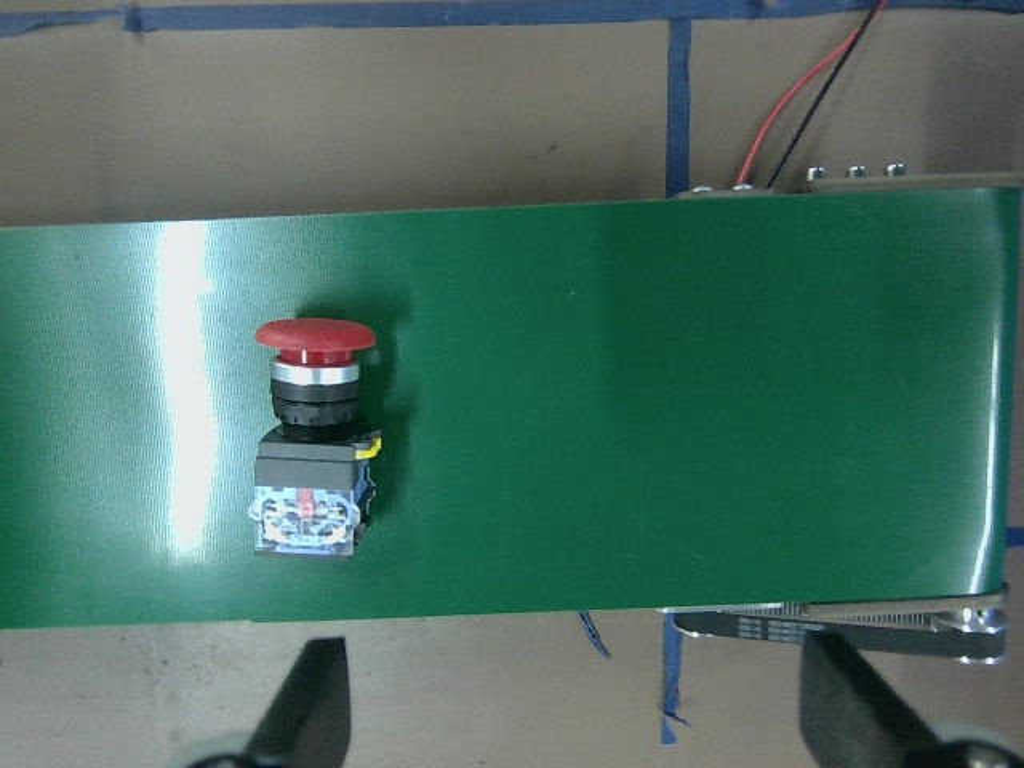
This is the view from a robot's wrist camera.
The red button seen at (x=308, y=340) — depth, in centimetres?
24.7 centimetres
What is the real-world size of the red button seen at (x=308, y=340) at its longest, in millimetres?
37 millimetres
